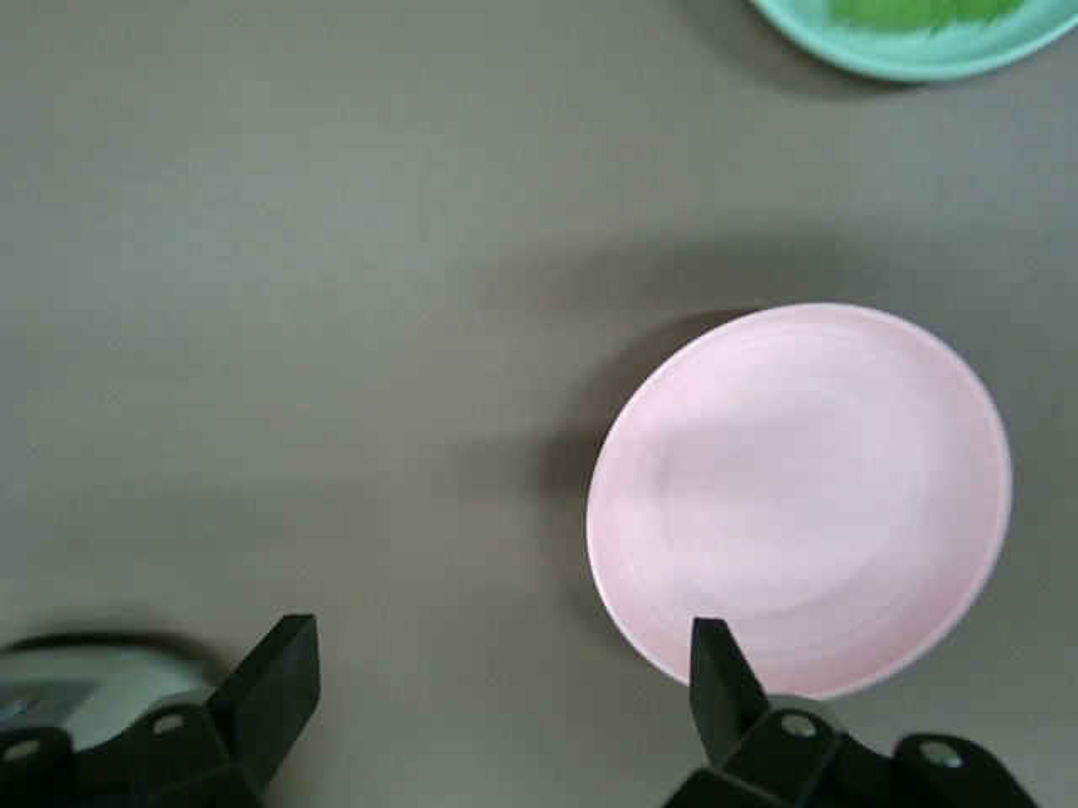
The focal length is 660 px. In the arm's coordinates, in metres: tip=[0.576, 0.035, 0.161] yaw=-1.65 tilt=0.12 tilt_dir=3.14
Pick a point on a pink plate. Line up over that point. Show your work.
Pink plate: pixel (802, 480)
Where the gripper would land: (520, 470)
Gap right in the picture ≈ 0.140 m
Gap up in the picture ≈ -0.009 m
Picture right, in the arm's axes = (cos(yaw), sin(yaw)) = (cos(-1.65), sin(-1.65)) = (-0.079, -0.997)
Picture up, in the arm's axes = (-sin(yaw), cos(yaw)) = (0.997, -0.079)
Move = gap right * picture right + gap up * picture up = 0.140 * (-0.079, -0.997) + (-0.009) * (0.997, -0.079) = (-0.020, -0.139) m
New position = tip + move = (0.576, 0.035) + (-0.020, -0.139) = (0.556, -0.104) m
Length of the move = sqrt((-0.020)^2 + (-0.139)^2) = 0.140 m
Lined up already (within 0.02 m)? 0.140 >= 0.02, so no
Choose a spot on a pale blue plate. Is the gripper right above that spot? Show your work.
Pale blue plate: pixel (960, 51)
Where the gripper would land: (520, 470)
Gap right in the picture ≈ 0.190 m
Gap up in the picture ≈ 0.184 m
Picture right, in the arm's axes = (cos(yaw), sin(yaw)) = (cos(-1.65), sin(-1.65)) = (-0.079, -0.997)
Picture up, in the arm's axes = (-sin(yaw), cos(yaw)) = (0.997, -0.079)
Move = gap right * picture right + gap up * picture up = 0.190 * (-0.079, -0.997) + 0.184 * (0.997, -0.079) = (0.168, -0.204) m
New position = tip + move = (0.576, 0.035) + (0.168, -0.204) = (0.744, -0.169) m
Length of the move = sqrt(0.168^2 + (-0.204)^2) = 0.264 m
Lined up (within 0.02 m)? 0.264 >= 0.02, so no
